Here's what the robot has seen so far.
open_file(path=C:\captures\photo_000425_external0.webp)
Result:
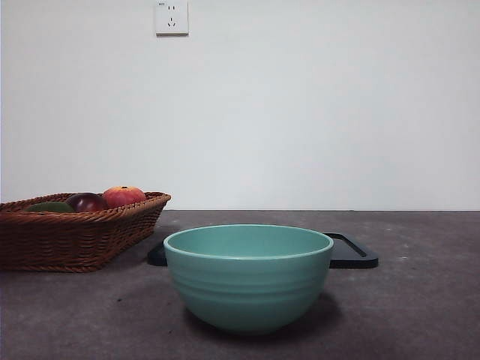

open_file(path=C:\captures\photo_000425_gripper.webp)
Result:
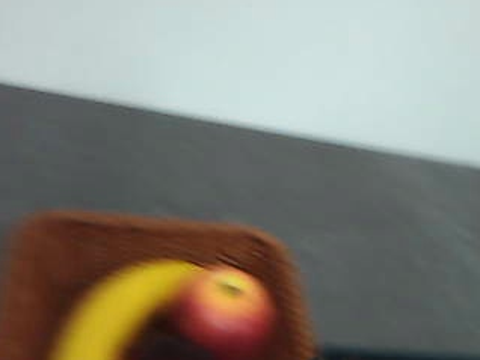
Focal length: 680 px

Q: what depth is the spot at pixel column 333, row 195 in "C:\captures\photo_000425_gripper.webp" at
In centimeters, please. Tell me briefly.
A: I'd say 75.4cm.
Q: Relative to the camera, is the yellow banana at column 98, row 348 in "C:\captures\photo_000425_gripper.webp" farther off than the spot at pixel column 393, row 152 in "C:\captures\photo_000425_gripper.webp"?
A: No.
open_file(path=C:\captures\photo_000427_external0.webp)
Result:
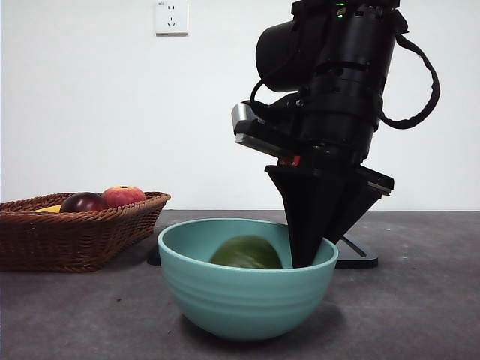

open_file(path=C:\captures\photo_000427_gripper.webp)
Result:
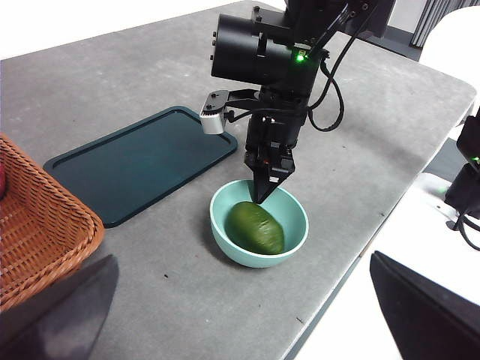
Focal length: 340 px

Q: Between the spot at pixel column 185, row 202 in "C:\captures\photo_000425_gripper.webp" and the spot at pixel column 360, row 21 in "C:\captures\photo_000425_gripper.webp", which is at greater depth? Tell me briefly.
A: My answer is the spot at pixel column 360, row 21 in "C:\captures\photo_000425_gripper.webp".
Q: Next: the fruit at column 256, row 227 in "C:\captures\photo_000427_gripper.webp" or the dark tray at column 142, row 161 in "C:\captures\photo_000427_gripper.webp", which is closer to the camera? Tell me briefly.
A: The fruit is closer.
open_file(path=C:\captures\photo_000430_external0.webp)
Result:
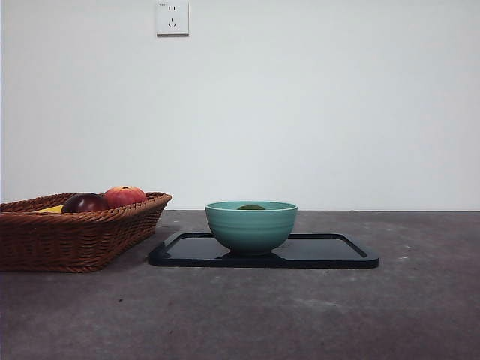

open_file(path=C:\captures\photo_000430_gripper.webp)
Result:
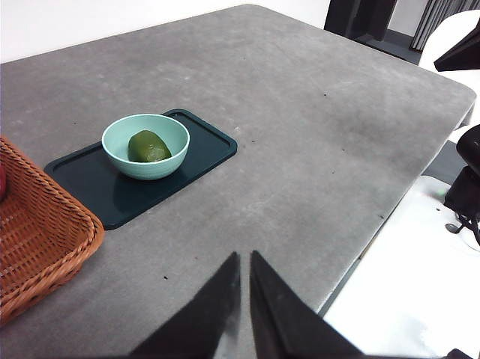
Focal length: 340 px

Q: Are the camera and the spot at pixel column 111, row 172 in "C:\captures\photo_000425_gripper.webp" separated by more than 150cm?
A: No.
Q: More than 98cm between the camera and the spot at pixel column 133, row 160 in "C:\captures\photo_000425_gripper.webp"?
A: No.
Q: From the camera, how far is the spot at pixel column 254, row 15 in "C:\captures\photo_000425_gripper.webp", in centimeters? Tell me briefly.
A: The depth is 76.5cm.
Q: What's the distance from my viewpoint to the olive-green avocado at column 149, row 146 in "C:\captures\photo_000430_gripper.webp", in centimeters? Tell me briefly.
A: I'd estimate 49.4cm.
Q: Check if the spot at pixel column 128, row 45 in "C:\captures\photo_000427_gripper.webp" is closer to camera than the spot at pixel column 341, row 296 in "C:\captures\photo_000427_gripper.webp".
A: No.
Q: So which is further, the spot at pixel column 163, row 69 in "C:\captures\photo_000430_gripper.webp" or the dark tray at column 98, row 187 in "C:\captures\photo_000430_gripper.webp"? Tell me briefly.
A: The spot at pixel column 163, row 69 in "C:\captures\photo_000430_gripper.webp" is deeper.
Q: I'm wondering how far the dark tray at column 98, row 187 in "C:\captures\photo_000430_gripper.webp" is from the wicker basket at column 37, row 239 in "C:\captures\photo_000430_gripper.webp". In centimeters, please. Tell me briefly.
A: My estimate is 10.9cm.
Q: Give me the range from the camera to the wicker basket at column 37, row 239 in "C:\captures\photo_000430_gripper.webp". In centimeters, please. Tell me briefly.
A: Estimated at 40.4cm.
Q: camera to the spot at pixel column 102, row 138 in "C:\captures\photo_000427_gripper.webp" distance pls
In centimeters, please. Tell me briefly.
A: I'd estimate 55.8cm.
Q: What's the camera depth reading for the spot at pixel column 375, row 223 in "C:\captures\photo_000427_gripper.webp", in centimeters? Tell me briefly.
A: The spot at pixel column 375, row 223 in "C:\captures\photo_000427_gripper.webp" sits about 49.0cm away.
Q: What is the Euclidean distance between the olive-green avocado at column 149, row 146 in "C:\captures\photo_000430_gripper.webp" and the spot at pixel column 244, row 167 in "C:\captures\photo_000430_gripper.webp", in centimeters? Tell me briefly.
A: It comes to 15.3cm.
